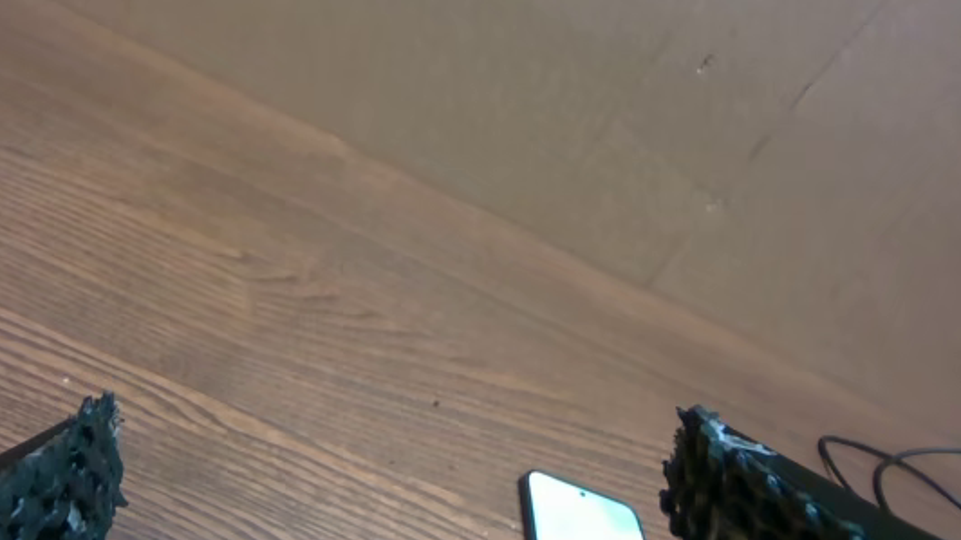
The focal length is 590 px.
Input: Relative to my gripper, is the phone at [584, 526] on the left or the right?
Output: right
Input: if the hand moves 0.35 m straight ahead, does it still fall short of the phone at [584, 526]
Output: no
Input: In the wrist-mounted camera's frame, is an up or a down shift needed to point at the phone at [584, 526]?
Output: down
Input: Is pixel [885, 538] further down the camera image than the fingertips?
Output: yes
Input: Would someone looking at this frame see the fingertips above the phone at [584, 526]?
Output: yes
